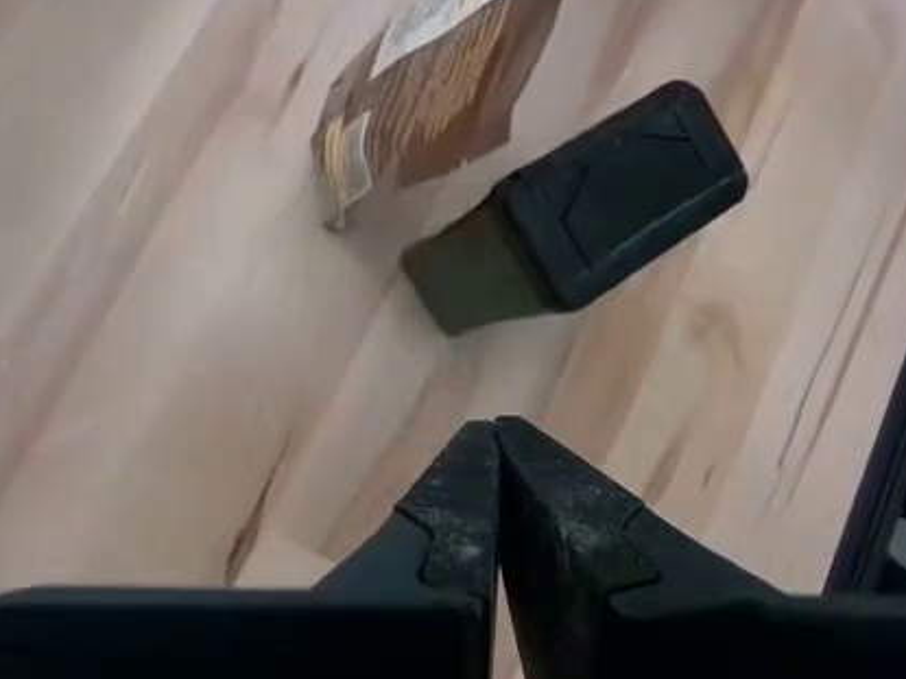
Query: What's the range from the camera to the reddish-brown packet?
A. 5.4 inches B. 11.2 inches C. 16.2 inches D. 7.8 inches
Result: A. 5.4 inches
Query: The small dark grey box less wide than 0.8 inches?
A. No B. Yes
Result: A. No
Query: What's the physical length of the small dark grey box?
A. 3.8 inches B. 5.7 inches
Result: A. 3.8 inches
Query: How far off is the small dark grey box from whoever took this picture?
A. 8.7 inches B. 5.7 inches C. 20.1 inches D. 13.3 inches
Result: B. 5.7 inches
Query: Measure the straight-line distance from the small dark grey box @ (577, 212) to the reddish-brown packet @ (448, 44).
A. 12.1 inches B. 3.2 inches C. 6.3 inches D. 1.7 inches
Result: D. 1.7 inches
